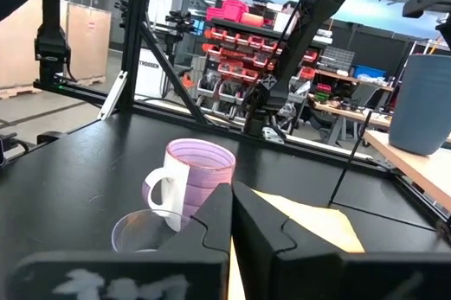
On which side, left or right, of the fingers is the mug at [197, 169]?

left

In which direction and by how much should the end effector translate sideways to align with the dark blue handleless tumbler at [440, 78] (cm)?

right by 27.5

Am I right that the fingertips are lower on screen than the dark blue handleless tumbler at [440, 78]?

yes

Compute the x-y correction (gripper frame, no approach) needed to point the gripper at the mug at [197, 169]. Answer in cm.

left by 1.6, down by 7.5

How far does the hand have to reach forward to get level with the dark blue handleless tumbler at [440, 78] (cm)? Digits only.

24.7

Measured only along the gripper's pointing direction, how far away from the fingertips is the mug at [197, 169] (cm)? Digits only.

18.3

